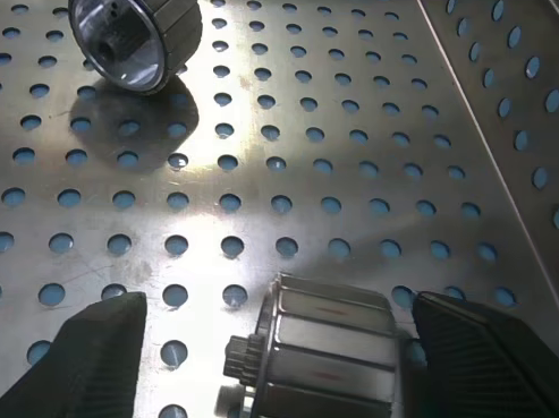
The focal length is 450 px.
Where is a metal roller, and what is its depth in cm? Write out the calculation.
Location: (315, 367)
Edges: (226, 360), (394, 390)
Span in pixels = √((394 − 226)² + (390 − 360)²) = 171 px
True span ≈ 3.1 cm
Distance = focal length × true span / span in pixels = 450 × 3.1 / 171 = 8.2 cm
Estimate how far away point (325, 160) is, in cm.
14.1
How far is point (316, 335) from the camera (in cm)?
7.9
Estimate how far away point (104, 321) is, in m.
0.084
